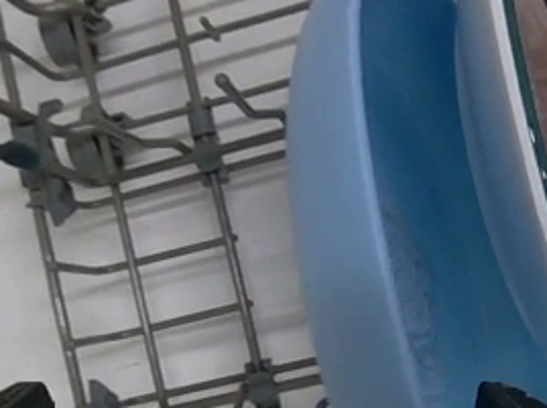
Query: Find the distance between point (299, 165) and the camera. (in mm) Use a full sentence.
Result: The estimated depth of point (299, 165) from the camera is 149 mm.
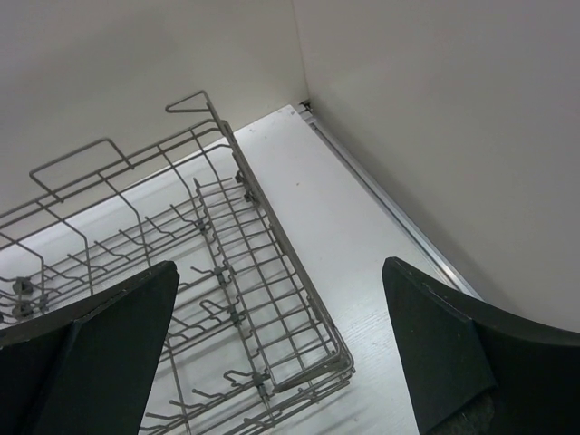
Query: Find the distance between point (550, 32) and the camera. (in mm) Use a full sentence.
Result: The estimated depth of point (550, 32) from the camera is 279 mm.
